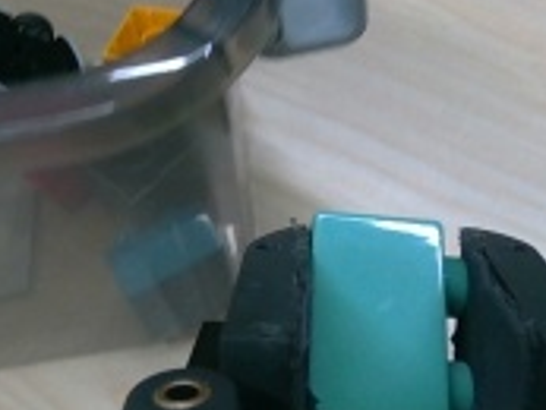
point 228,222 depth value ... 16 centimeters
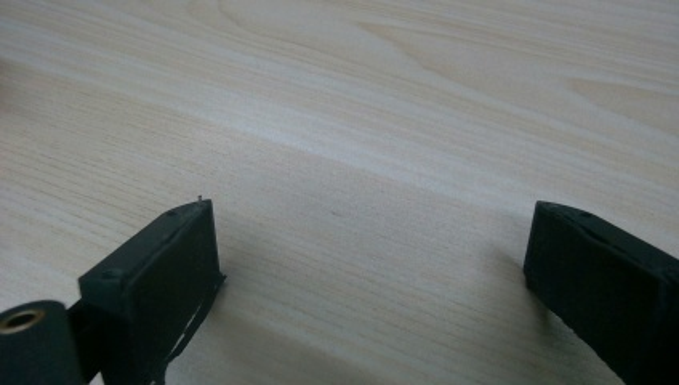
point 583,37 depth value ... 15 centimeters
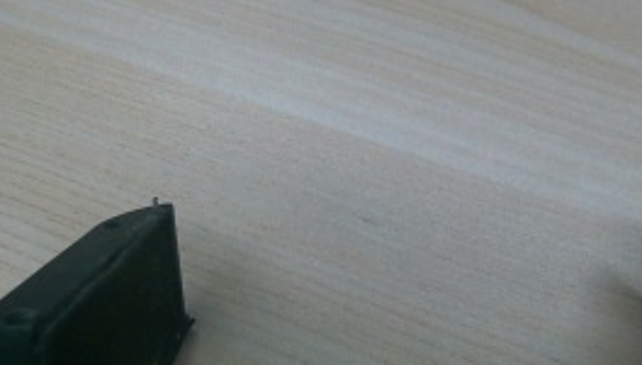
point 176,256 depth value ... 8 centimeters
